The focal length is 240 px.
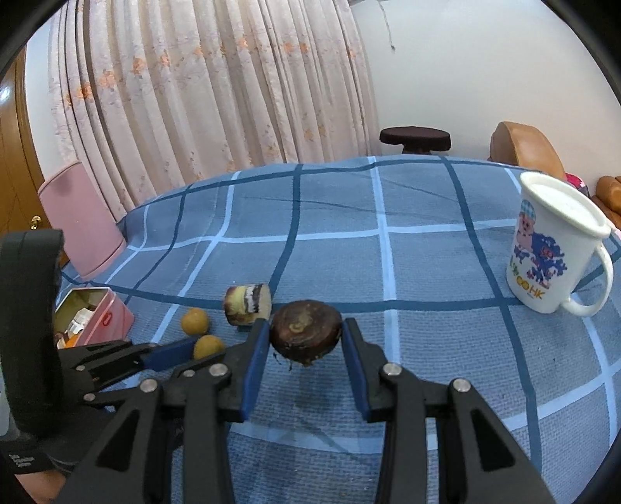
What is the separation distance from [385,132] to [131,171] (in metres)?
1.779

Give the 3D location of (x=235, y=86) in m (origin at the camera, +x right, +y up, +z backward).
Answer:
(-0.379, 0.996, -1.001)

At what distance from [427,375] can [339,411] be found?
58mm

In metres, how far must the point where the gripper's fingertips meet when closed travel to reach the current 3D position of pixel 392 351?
0.061

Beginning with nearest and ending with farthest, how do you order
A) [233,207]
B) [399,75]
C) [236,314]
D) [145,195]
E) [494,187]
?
[236,314] < [494,187] < [233,207] < [145,195] < [399,75]

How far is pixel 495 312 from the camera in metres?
0.142

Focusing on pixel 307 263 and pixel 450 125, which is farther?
pixel 450 125

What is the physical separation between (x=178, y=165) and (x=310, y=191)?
984mm

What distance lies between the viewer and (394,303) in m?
0.172

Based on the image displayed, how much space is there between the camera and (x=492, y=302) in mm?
149

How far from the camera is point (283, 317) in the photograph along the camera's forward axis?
12.2cm

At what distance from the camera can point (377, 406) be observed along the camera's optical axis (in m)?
0.063

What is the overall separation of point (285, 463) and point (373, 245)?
0.205 metres

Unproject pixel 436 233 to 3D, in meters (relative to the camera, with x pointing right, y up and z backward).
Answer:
(0.140, 0.034, -0.222)

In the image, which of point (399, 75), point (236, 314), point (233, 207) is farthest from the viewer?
point (399, 75)

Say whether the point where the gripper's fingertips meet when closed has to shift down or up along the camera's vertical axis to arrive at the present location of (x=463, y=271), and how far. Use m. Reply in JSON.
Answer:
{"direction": "up", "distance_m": 0.031}

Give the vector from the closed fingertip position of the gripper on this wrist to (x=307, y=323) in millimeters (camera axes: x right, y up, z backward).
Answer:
(1, 8, 12)

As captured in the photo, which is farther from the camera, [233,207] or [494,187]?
[233,207]

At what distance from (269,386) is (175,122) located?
47.69 inches

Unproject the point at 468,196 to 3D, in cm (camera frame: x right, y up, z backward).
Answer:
(19.5, 8.2, -22.4)

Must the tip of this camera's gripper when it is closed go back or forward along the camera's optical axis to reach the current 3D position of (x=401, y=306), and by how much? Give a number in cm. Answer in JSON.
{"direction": "forward", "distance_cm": 3.9}

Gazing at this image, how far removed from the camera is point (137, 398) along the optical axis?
0.178 ft

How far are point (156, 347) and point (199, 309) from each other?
5.6 centimetres

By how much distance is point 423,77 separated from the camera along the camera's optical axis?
1.462 meters

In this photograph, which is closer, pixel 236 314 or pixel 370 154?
pixel 236 314

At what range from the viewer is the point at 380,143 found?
6.999ft

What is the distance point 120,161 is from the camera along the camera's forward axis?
29.03 inches
